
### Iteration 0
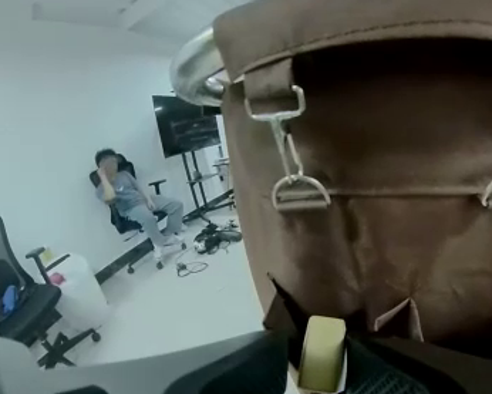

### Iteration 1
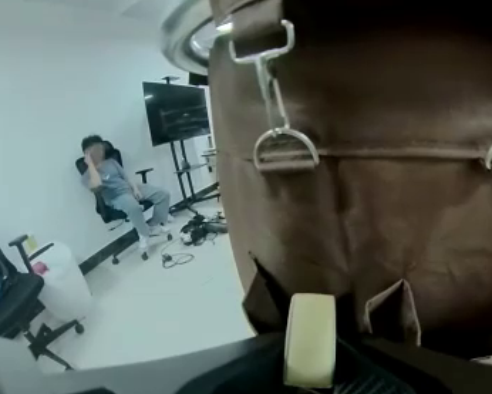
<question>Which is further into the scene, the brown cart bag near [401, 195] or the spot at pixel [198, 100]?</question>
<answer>the spot at pixel [198, 100]</answer>
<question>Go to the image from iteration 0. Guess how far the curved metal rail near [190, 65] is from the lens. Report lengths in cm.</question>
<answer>12.1 centimetres</answer>
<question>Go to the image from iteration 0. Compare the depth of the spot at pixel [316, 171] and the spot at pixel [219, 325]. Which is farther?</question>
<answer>the spot at pixel [219, 325]</answer>
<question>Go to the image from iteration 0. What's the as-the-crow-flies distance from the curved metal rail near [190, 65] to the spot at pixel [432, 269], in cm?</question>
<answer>19.1 centimetres</answer>
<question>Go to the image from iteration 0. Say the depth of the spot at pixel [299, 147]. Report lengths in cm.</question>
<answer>11.4 centimetres</answer>
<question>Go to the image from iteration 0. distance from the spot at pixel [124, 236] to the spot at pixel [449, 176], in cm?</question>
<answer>315.4 centimetres</answer>
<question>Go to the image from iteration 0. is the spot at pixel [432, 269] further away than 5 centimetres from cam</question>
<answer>yep</answer>
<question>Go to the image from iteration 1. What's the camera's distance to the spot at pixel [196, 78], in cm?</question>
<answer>20.3 centimetres</answer>
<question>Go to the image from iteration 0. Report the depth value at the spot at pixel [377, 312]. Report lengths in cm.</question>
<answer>12.5 centimetres</answer>
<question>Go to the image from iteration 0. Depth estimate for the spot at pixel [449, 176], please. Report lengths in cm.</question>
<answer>7.3 centimetres</answer>
